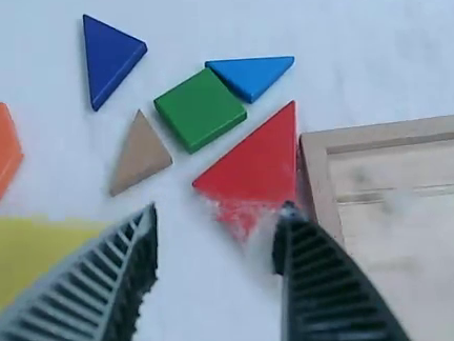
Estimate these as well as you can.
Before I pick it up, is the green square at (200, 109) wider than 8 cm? No.
